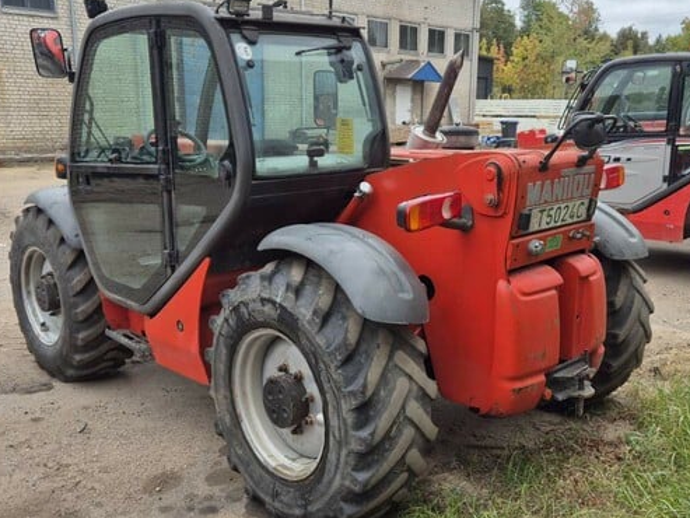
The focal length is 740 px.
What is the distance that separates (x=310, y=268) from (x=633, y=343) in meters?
1.79

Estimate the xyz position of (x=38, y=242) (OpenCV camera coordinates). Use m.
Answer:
(-1.86, -0.10, 4.63)

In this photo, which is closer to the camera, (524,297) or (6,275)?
(524,297)

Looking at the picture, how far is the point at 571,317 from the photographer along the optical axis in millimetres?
3131

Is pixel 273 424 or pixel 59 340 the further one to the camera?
pixel 59 340

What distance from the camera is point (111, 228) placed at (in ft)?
13.3

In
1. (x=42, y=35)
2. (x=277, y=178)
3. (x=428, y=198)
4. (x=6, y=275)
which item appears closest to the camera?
(x=428, y=198)

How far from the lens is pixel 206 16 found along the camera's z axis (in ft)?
10.6

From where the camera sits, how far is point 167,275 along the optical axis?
368 cm

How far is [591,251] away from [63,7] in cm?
1770

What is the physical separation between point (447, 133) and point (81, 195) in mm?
2068

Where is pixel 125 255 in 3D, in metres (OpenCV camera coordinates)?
(-1.16, -0.02, 4.00)

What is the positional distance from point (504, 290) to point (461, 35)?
2851 cm

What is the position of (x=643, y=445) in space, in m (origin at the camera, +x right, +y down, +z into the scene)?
(1.35, 0.84, 3.26)

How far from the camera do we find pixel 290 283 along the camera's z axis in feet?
9.37

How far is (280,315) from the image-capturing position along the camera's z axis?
2.85m

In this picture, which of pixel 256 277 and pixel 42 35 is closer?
pixel 256 277

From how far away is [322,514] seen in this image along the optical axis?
2.79 metres

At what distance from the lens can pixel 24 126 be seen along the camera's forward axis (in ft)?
59.2

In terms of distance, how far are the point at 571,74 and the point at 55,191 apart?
17.5 ft

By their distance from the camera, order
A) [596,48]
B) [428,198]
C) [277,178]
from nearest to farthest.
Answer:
[428,198], [277,178], [596,48]

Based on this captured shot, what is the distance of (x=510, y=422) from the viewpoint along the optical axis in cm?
385

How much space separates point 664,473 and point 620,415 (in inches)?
37.0
